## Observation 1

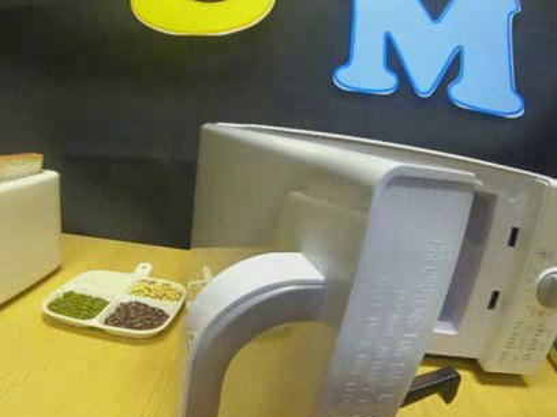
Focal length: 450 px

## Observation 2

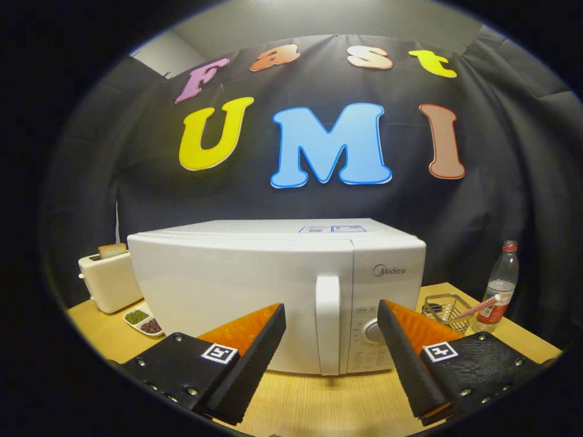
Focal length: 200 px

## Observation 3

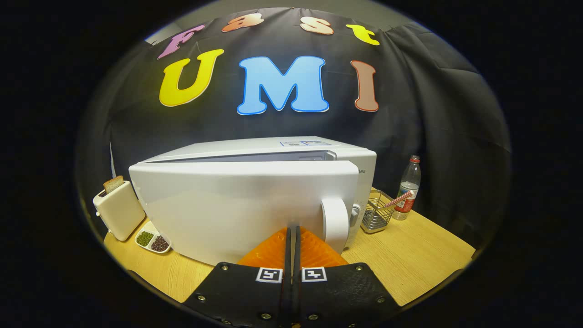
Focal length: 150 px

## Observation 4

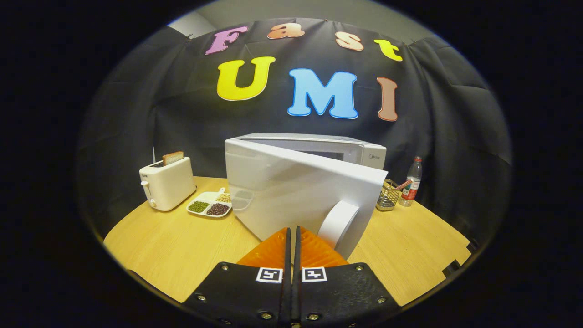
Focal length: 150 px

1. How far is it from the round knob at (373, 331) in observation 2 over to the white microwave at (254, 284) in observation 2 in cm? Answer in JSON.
{"estimate_cm": 13}
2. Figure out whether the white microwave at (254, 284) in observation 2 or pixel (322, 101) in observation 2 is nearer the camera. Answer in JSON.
{"estimate": "white microwave at (254, 284) in observation 2"}
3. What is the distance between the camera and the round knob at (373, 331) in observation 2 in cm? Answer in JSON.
{"estimate_cm": 15}
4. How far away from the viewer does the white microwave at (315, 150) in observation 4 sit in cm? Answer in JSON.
{"estimate_cm": 33}
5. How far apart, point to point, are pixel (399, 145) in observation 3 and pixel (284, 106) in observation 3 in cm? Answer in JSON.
{"estimate_cm": 56}
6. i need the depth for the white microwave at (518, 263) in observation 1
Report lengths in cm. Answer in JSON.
{"estimate_cm": 40}
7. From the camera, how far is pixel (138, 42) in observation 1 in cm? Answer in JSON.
{"estimate_cm": 72}
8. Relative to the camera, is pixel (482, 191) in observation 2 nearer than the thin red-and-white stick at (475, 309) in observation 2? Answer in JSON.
{"estimate": false}
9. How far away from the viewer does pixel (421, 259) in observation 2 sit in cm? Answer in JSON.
{"estimate_cm": 14}
